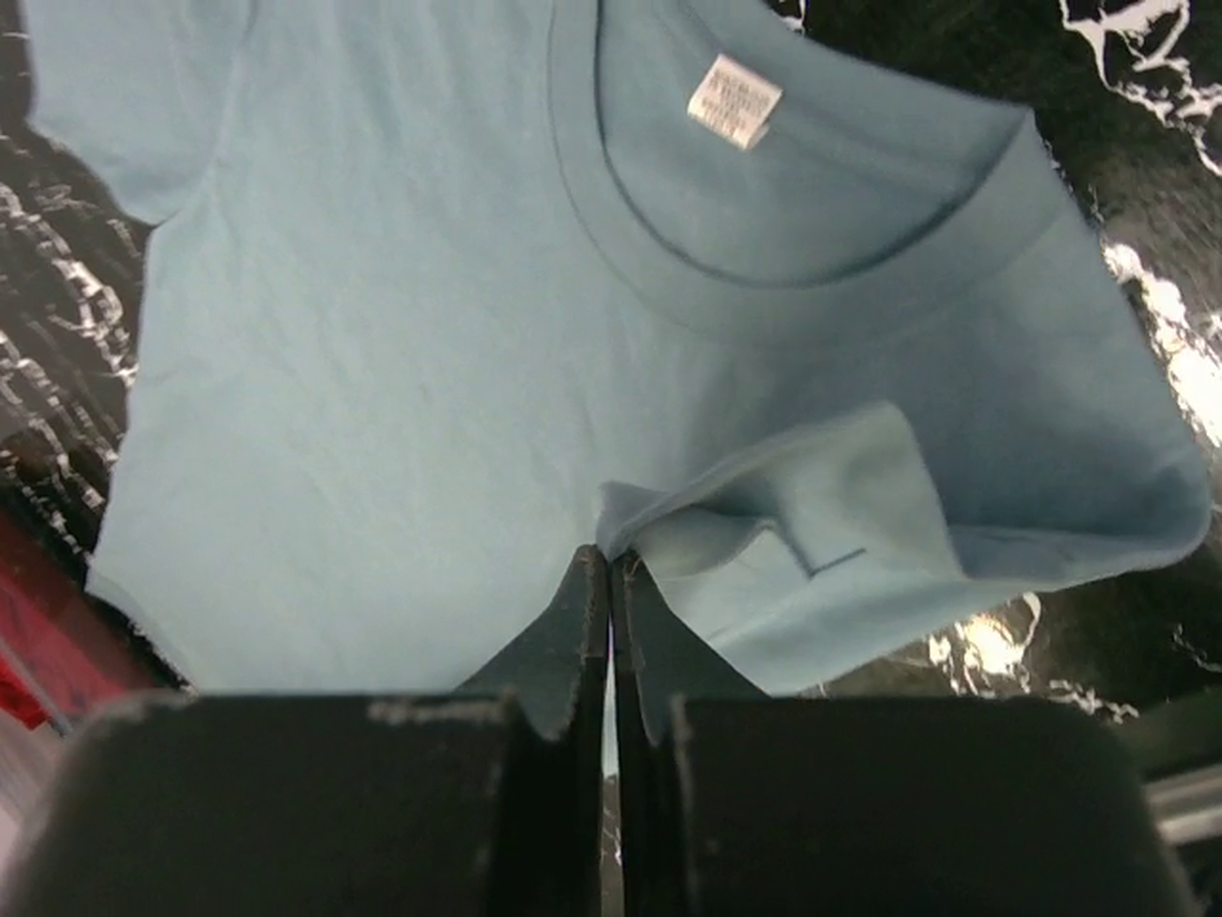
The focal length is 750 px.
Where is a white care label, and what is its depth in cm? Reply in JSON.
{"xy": [736, 100], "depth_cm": 25.0}
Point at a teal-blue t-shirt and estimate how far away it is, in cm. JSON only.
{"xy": [482, 319], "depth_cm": 33.8}
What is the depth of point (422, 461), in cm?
39.0
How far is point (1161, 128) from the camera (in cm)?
20.2
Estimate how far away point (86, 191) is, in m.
0.448
